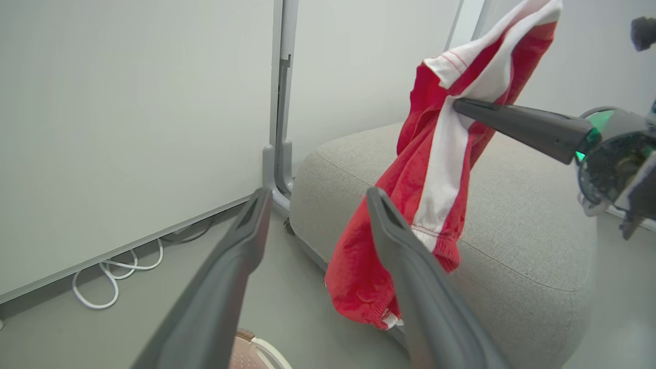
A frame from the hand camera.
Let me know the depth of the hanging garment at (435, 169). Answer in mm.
182 millimetres
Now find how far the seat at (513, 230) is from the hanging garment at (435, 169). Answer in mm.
275 millimetres
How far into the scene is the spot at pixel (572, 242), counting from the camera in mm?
357 millimetres
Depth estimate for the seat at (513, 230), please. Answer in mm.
358 millimetres
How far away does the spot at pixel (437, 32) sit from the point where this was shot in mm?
1191 millimetres
